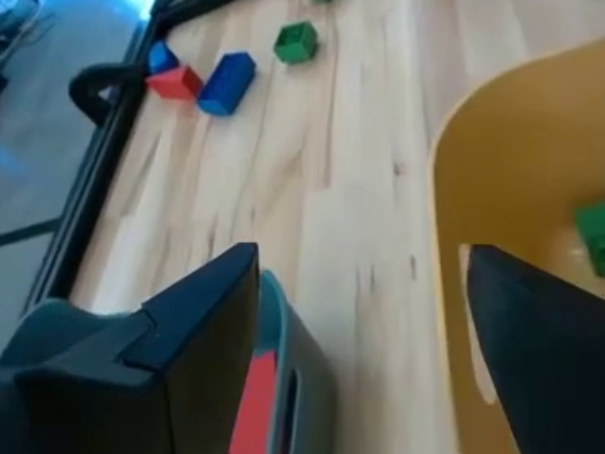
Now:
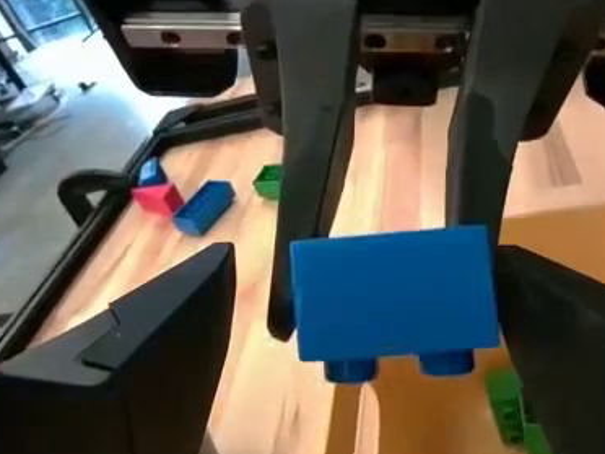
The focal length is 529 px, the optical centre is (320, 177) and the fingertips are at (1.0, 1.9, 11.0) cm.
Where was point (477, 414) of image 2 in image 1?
[565, 250]
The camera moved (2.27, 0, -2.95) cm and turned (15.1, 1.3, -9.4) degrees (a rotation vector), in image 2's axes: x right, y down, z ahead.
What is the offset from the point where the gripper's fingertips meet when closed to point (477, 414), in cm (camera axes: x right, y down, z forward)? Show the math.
In image 1: (565, 250)
Lens distortion: small
Without the rotation = (565, 250) rotated by (-15.1, -1.3, 9.4) degrees = (543, 442)
Disparity in x = 543 - 477 = 66 px
Pixels from centre = 543 - 320 = 223 px
Depth = (focal length * move right - pixels from centre * move ahead) / disparity = (529 * 2.27 - 223 * (-2.95)) / 66 = (1200.83 - (-657.85)) / 66 = 1858.68 / 66 = 28.2 cm
Right of the camera ~ 8.5 cm
Down from the camera ~ 12.8 cm
Offset = (right, down, depth) - fingertips = (8.5, 12.8, 28.2) - (1.0, 1.9, 11.0) = (7.5, 10.9, 17.2) cm
If I closed now, would that point be between the fingertips? no
